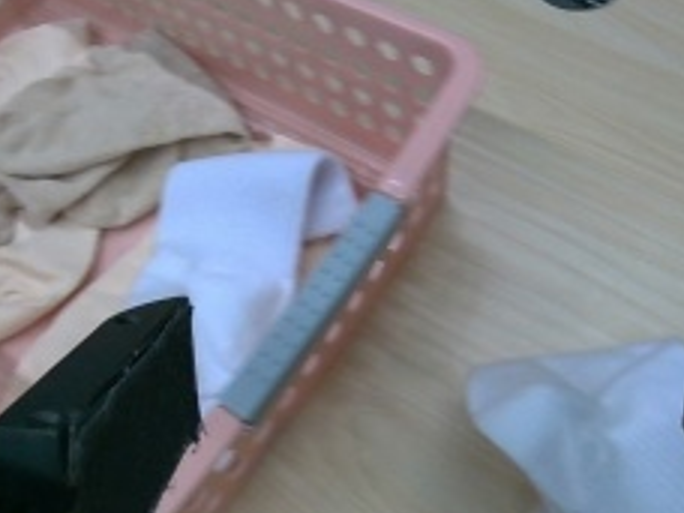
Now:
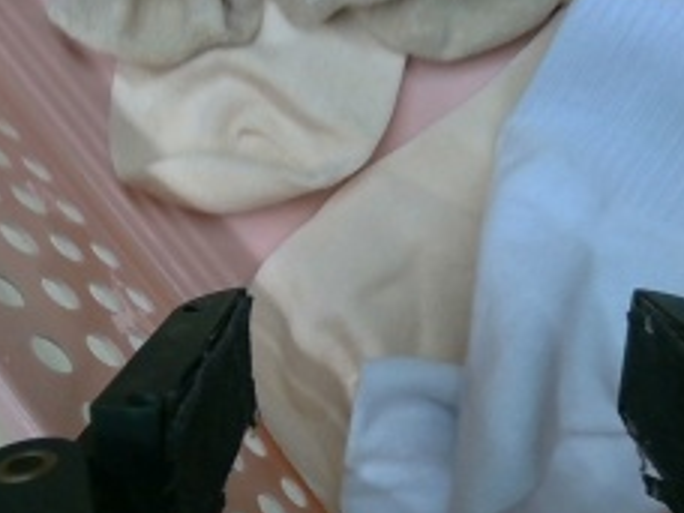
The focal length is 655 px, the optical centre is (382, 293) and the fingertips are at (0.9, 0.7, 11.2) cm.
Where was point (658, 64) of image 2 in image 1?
[211, 192]
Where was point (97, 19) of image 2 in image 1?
out of view
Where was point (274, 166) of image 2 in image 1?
[25, 304]
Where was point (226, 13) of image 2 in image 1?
out of view
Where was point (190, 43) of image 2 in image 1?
out of view
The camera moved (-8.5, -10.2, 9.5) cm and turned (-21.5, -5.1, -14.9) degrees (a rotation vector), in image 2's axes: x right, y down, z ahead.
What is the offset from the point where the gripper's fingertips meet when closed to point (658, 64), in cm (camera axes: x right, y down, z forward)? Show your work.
Match in image 1: (211, 192)
Lens distortion: small
Without the rotation = (211, 192) rotated by (21.5, 5.1, 14.9) degrees = (321, -123)
Disparity in x = 321 - 658 = -337 px
Pixels from centre = 321 - 382 = -61 px
Depth = (focal length * move right - pixels from centre * move ahead) / disparity = (655 * (-8.5) - (-61) * 9.5) / (-337) = (-5567.5 - (-579.5)) / (-337) = -4988 / (-337) = 14.8 cm
Right of the camera = (x - centre x) * depth / focal length = (658 - 382) * 14.8 / 655 = 6.2 cm
Down from the camera = (y - centre y) * depth / focal length = (64 - 293) * 14.8 / 655 = -5.2 cm
Offset = (right, down, depth) - fingertips = (6.2, -5.2, 14.8) - (0.9, 0.7, 11.2) = (5.3, -5.9, 3.6) cm
Is that point where the fingertips would close? no
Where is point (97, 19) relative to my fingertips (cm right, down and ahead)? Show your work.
Match in image 1: out of view, so can't triangulate
Depth by eye: about 17.9 cm
Right of the camera: about -7.9 cm
Down from the camera: about -7.6 cm
Offset = (right, down, depth) - fingertips = (-7.9, -7.6, 17.9) - (0.9, 0.7, 11.2) = (-8.8, -8.3, 6.7) cm
Is that point where the fingertips would close? no
